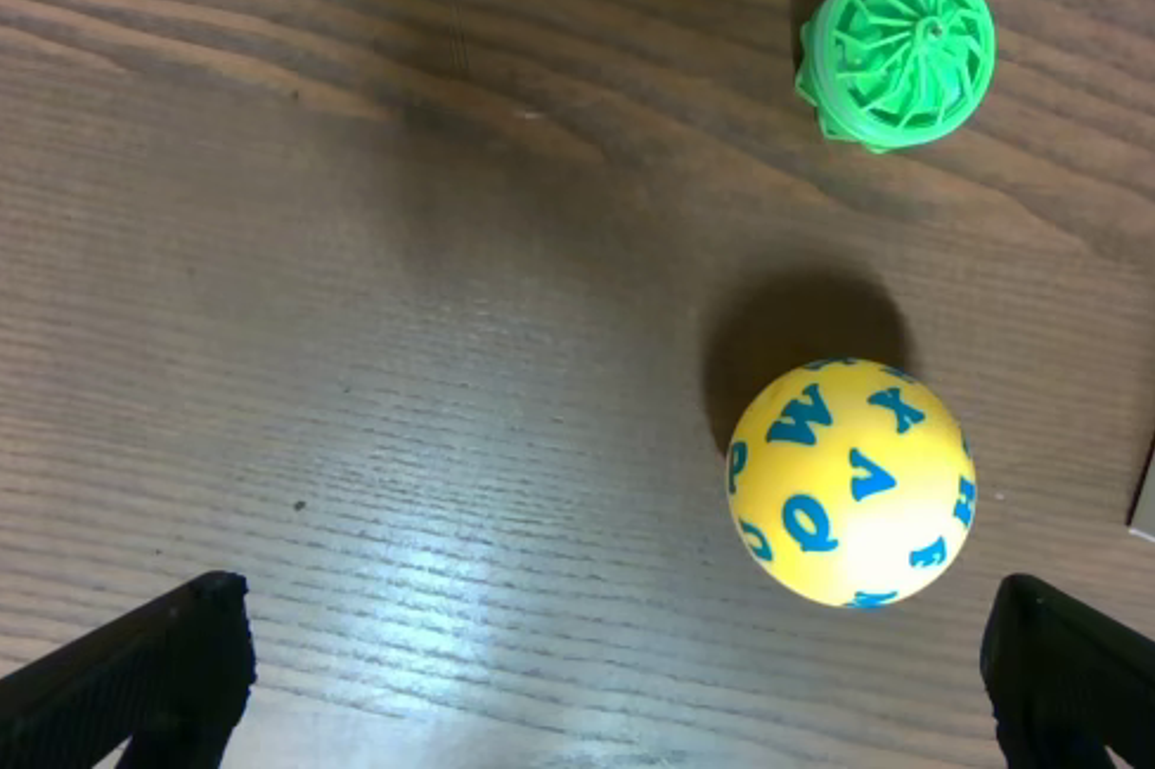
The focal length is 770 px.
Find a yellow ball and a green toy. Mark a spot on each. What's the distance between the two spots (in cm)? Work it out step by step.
Yellow ball: at (850, 469), depth ≈ 18.2 cm
Green toy: at (898, 36), depth ≈ 20.5 cm
Gap across the image ≈ 11.4 cm
Depth gap = 20.5 - 18.2 = 2.3 cm
Distance = √(gap across the image² + depth gap²) = √(11.4² + 2.3²) = 11.6 cm
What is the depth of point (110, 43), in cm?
21.1
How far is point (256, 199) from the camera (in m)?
0.219
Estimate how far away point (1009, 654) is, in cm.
9.4
